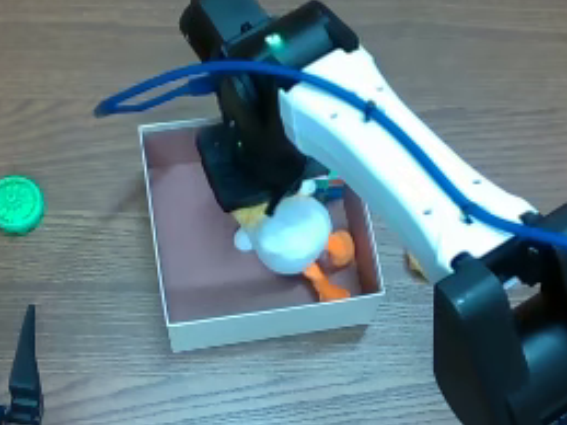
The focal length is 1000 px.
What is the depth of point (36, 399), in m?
0.710
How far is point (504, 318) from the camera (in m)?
0.523
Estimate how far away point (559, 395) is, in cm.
56.1
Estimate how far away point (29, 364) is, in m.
0.709
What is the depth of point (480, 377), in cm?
53.6
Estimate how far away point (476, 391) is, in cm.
55.3
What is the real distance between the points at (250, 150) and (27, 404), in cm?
25.2
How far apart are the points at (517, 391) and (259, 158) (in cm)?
30.0
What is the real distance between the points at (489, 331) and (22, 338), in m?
0.355
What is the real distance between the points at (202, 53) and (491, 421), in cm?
35.0
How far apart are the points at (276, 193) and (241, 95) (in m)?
0.182
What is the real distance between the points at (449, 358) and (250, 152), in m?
0.273
